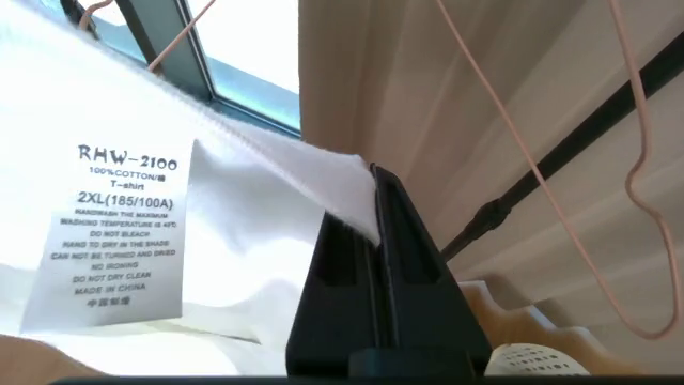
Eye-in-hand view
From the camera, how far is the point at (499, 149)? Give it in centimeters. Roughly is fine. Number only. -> 65
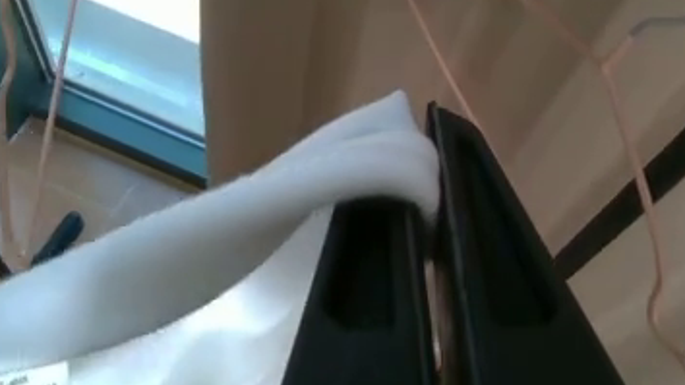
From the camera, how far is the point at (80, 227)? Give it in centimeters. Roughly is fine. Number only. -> 143
